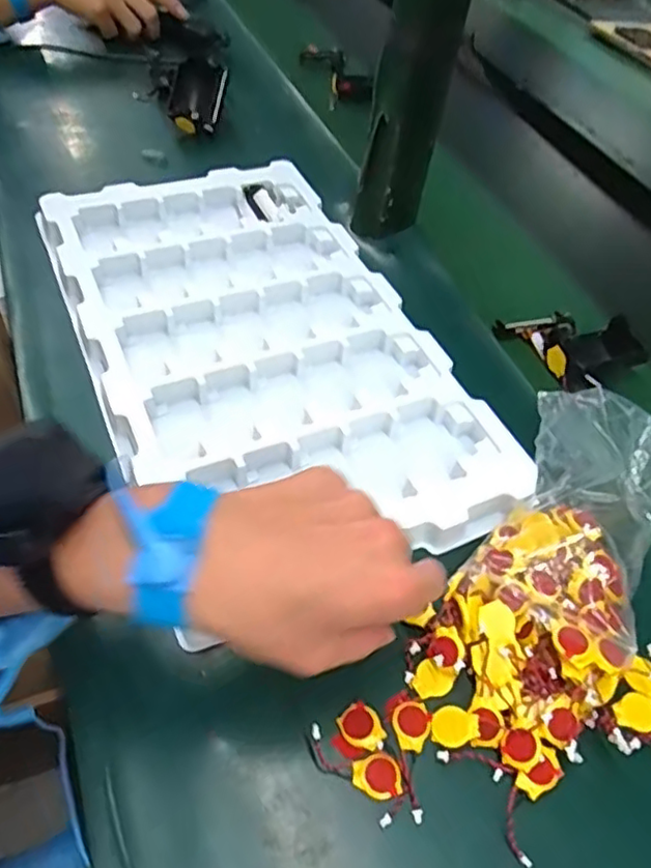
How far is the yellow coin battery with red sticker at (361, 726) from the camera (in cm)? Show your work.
Endpoints: (344, 710), (381, 748)
True size ~ 2.7 cm
Size in the image = sqrt((381 - 344)**2 + (748 - 710)**2) = 53 px
Focal length ~ 650 px
Depth = focal length * true size / size in the image = 650 * 2.7 / 53 = 33.1 cm
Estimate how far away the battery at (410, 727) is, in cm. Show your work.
Endpoints: (410, 700), (410, 752)
True size ~ 2.7 cm
Size in the image = 752 - 700 = 52 px
Depth = focal length * true size / size in the image = 650 * 2.7 / 52 = 33.8 cm
